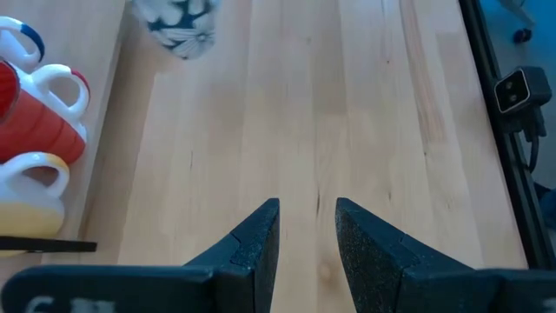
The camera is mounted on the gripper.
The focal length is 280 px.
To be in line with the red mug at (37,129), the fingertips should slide 23.5cm to the left.
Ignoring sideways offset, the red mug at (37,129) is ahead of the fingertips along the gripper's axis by 15.4cm.
